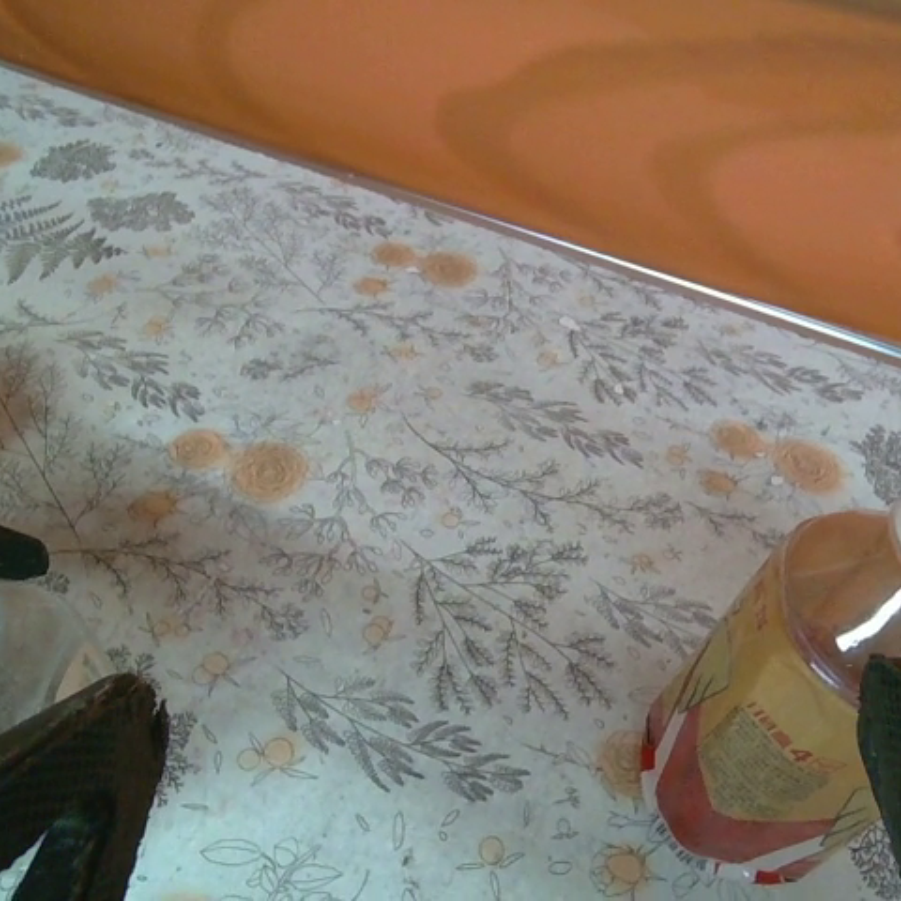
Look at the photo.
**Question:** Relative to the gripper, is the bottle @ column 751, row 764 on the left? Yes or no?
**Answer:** no

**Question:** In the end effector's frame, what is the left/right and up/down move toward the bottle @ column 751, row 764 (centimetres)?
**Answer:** 7.0 cm to the right, then 9.8 cm down

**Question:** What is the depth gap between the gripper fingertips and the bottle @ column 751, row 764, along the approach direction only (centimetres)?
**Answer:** ~7.3 cm

